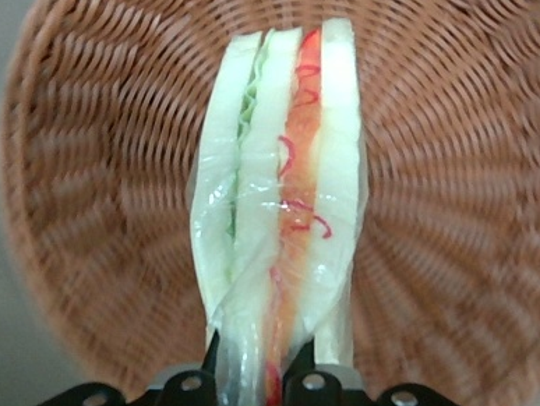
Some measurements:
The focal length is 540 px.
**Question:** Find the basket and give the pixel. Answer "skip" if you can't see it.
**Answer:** (473,105)

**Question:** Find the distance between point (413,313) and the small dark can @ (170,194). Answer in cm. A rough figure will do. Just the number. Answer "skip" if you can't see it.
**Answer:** skip

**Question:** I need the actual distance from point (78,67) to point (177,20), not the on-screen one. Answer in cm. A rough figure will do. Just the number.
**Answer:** 5

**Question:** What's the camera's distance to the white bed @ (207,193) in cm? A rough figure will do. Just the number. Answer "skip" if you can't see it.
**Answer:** skip

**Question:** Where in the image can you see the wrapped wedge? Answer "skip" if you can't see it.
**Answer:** (285,215)

